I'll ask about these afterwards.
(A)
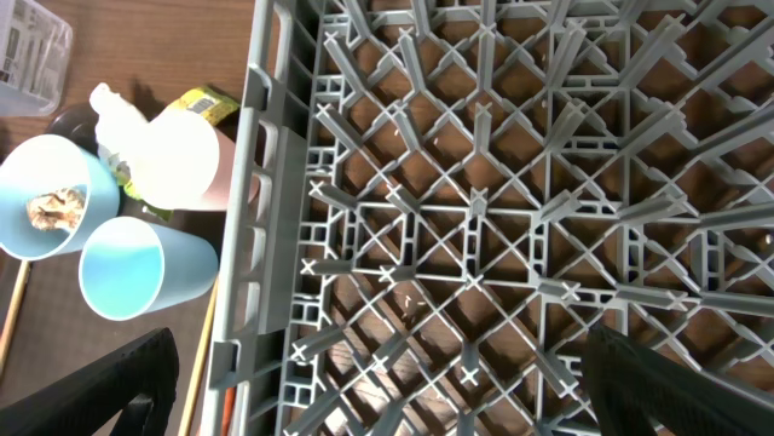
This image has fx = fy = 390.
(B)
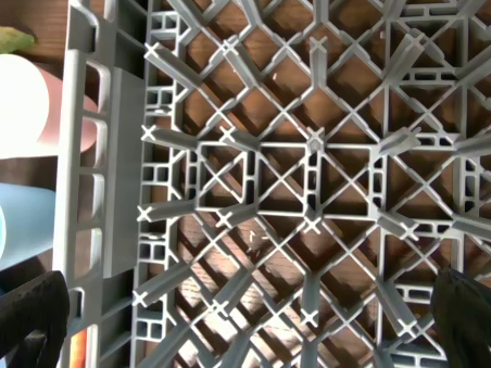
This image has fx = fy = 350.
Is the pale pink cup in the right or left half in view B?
Left.
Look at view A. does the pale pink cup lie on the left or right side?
Left.
